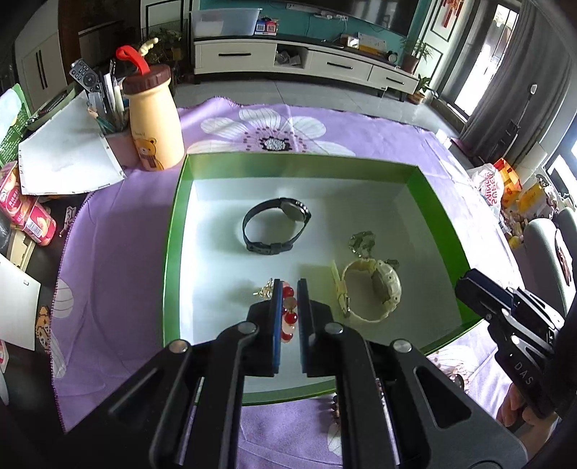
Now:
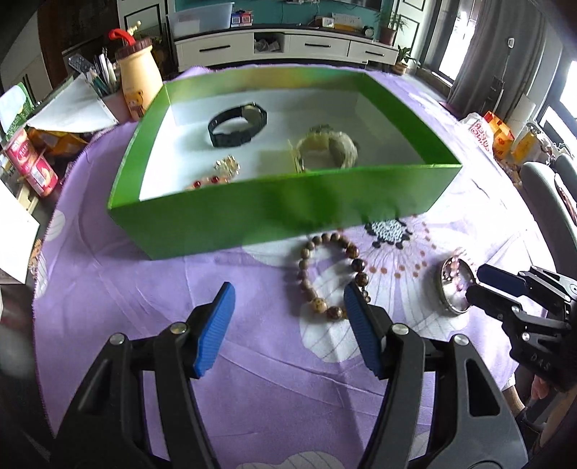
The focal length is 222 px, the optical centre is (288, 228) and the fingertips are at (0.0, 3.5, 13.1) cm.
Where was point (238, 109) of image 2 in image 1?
[277, 201]
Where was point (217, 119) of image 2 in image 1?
[252, 213]
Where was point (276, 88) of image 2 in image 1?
[318, 176]
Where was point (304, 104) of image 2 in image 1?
[346, 193]
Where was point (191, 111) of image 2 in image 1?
[218, 188]
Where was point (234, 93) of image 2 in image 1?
[270, 177]
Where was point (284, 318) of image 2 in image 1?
[315, 435]
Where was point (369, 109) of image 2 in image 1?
[410, 204]
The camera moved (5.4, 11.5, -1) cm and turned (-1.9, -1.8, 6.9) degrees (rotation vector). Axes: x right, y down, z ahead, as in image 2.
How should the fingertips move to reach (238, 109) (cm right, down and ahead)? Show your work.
In image 1: (277, 201)
Lens distortion: too large to triangulate
Depth ~ 24.6 cm
Right of the camera ~ -6.2 cm
Down from the camera ~ -15.0 cm
From the fingertips = (right, down, depth) - fingertips = (-6.2, -15.0, 24.6) - (0.0, 3.5, 13.1) = (-6.2, -18.5, 11.5) cm
Is that point where the fingertips would close? no
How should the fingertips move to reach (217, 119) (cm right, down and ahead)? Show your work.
In image 1: (252, 213)
Lens distortion: too large to triangulate
Depth ~ 24.2 cm
Right of the camera ~ -8.7 cm
Down from the camera ~ -13.5 cm
From the fingertips = (right, down, depth) - fingertips = (-8.7, -13.5, 24.2) - (0.0, 3.5, 13.1) = (-8.7, -17.0, 11.1) cm
Is that point where the fingertips would close? no
